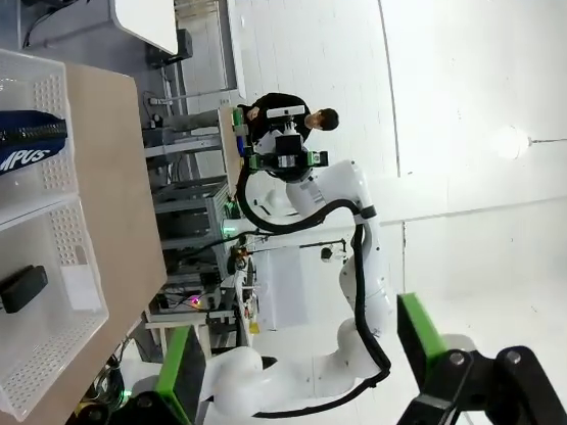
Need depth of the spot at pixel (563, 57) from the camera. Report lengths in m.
That's 3.42 meters.
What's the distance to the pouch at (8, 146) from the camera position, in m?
The pouch at (8, 146) sits about 0.34 meters away.
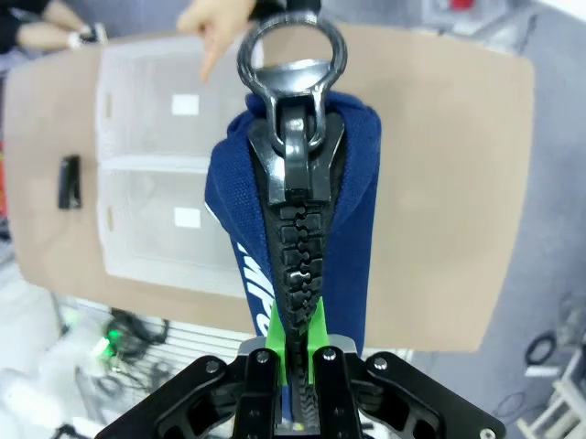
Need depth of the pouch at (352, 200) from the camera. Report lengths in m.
That's 0.11 meters.
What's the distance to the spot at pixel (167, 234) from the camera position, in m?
The spot at pixel (167, 234) sits about 0.61 meters away.
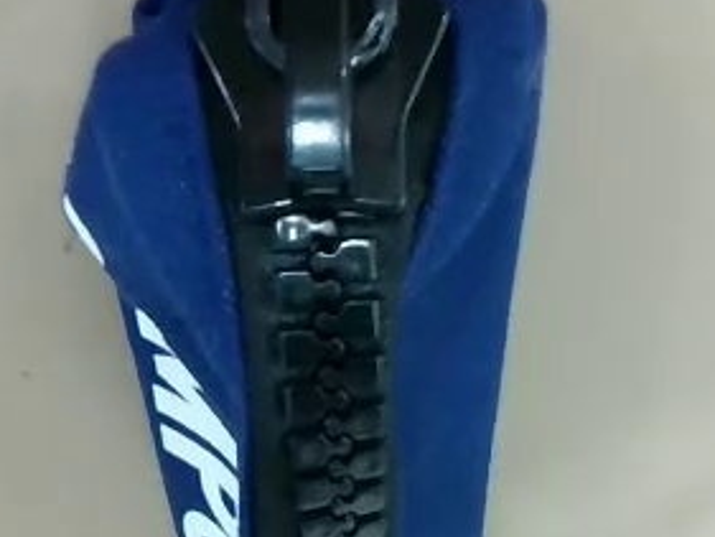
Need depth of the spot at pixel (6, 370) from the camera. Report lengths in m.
That's 0.23 meters.
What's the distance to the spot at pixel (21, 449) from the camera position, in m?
The spot at pixel (21, 449) sits about 0.24 meters away.
